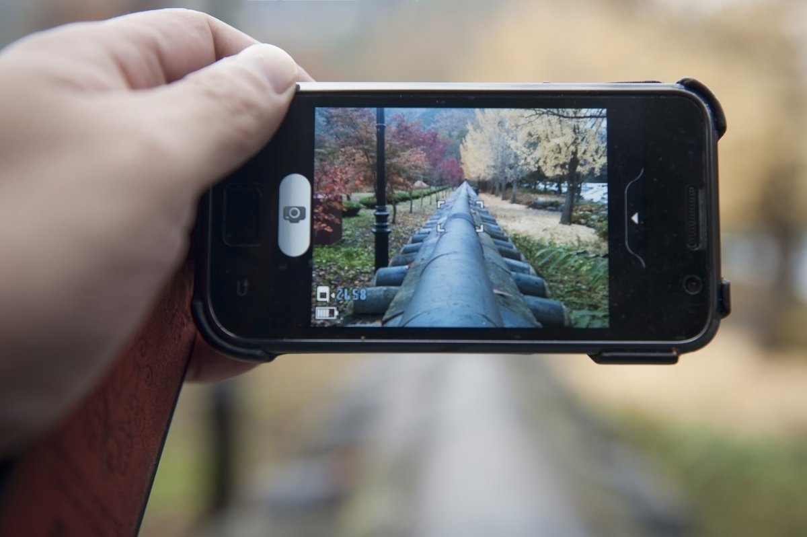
Q: Does the smartphone seen at 471,225 appear closer to the camera than the point at 57,158 in this picture?
(a) Yes (b) No
A: (b) No
Q: Depth reading at the black phone case seen at 586,348?
(a) 7.0 inches (b) 18.8 inches (c) 30.7 inches (d) 11.5 inches
A: (a) 7.0 inches
Q: how far is the smartphone seen at 471,225 from the point at 57,158 in real life
(a) 3.7 inches (b) 5.2 inches (c) 2.6 inches (d) 7.5 inches
A: (a) 3.7 inches
Q: Guess how far the point at 248,191 is from the lens.
(a) 7.1 inches (b) 3.3 inches (c) 15.2 inches (d) 32.6 inches
A: (a) 7.1 inches
Q: Find the depth of the point at 105,420.
(a) 6.5 inches (b) 20.3 inches (c) 13.9 inches (d) 9.5 inches
A: (a) 6.5 inches
Q: Can you tell how far the point at 688,225 is from the camera?
(a) 7.1 inches (b) 21.1 inches (c) 10.2 inches (d) 14.7 inches
A: (a) 7.1 inches
